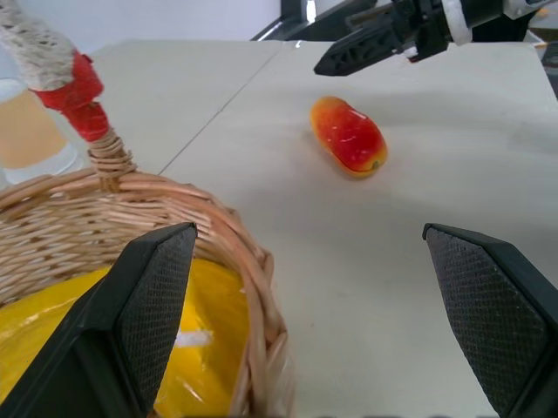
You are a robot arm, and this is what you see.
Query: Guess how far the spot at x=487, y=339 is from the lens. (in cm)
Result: 7.3 cm
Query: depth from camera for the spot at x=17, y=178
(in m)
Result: 0.342 m
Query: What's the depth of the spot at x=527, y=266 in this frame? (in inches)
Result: 2.8 in
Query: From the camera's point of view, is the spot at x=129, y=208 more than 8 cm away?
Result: yep
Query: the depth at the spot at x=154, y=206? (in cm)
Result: 19.0 cm
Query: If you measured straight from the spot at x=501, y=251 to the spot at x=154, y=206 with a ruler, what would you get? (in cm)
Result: 16.5 cm
